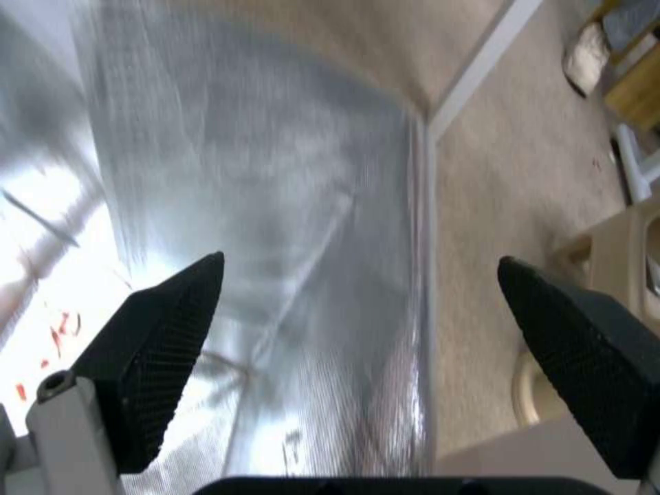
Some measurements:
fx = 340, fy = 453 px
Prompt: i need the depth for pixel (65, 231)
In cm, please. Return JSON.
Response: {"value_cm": 33.2}

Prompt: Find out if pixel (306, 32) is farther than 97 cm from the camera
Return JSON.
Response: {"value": false}

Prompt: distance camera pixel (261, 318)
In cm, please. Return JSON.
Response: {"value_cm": 37.4}

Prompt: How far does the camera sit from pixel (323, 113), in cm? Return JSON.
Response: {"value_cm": 55.7}

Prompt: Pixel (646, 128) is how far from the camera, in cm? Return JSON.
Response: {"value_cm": 123.1}

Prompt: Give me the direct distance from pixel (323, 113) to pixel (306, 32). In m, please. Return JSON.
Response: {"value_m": 0.157}

